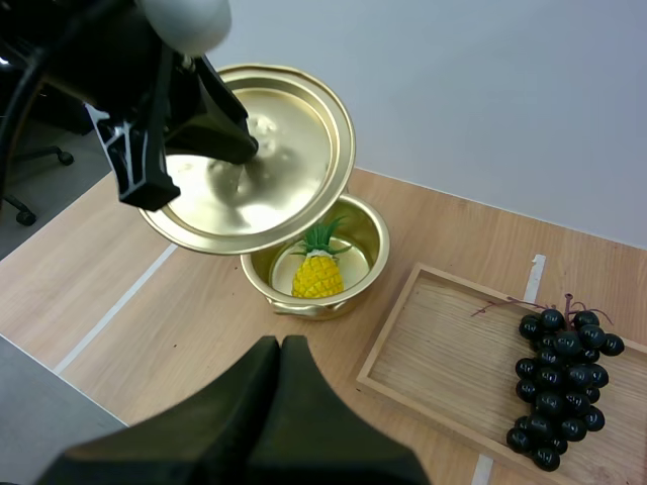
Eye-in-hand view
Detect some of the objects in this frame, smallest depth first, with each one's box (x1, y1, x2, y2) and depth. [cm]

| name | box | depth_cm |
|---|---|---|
| black grape bunch | [506, 294, 625, 472] | 33.2 |
| wooden tray | [358, 264, 647, 485] | 39.4 |
| yellow toy pineapple | [292, 218, 351, 298] | 42.1 |
| gold metal pot | [241, 194, 390, 320] | 48.9 |

